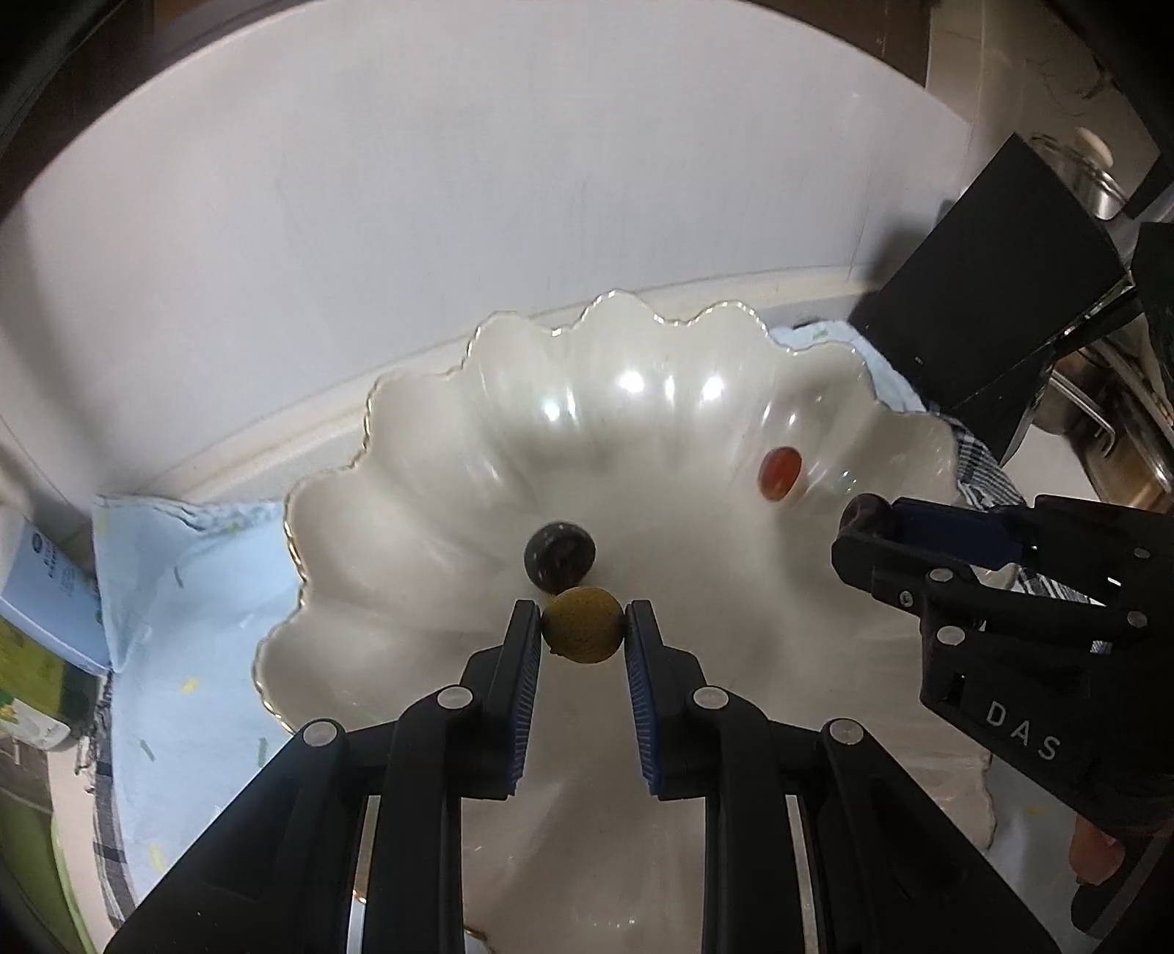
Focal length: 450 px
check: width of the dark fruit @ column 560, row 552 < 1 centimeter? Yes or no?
No.
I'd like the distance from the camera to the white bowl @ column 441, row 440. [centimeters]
19 centimeters.
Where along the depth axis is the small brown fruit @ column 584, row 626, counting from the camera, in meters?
0.11 meters.
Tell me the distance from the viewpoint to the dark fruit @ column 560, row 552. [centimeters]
17 centimeters.
